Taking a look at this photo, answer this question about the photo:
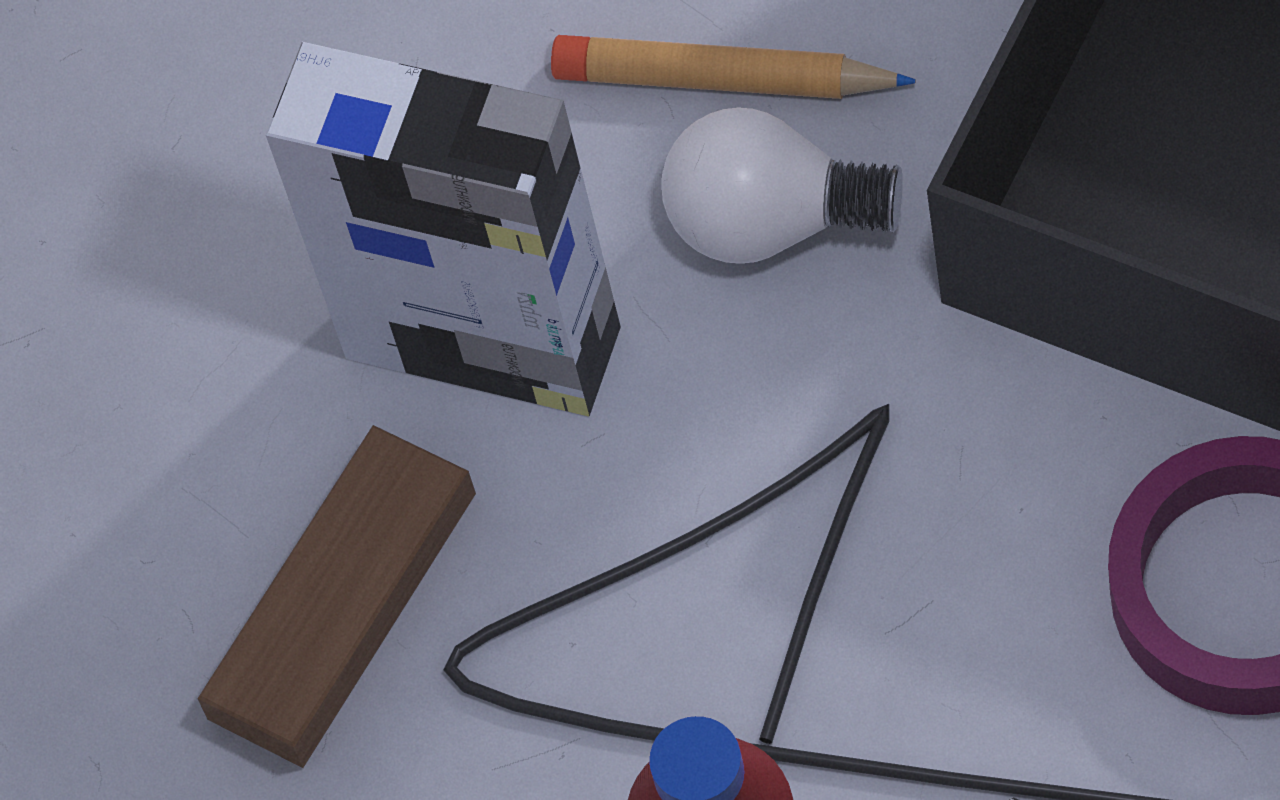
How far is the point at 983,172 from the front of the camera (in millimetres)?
1923

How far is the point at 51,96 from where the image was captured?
6.678 ft

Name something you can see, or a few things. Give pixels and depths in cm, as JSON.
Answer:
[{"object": "bulb", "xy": [766, 187], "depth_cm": 192.3}, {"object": "block", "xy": [337, 596], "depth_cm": 190.2}]

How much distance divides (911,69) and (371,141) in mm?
276

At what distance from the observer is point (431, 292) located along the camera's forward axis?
189.0cm

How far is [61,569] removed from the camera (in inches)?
76.54

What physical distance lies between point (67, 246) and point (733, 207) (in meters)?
0.27

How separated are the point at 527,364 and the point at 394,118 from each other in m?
0.14

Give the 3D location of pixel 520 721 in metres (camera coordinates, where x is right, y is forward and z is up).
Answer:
(-0.043, 1.896, -0.116)

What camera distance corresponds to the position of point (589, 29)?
2.02m

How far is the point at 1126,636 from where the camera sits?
6.139 feet

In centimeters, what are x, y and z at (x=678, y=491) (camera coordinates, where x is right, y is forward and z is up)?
(1.4, 193.0, -3.4)

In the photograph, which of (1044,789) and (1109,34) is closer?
(1044,789)

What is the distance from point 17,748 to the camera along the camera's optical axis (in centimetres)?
191.4

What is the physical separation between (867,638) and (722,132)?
0.640 ft

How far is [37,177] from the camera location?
2020mm

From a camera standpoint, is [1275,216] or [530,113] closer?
[530,113]
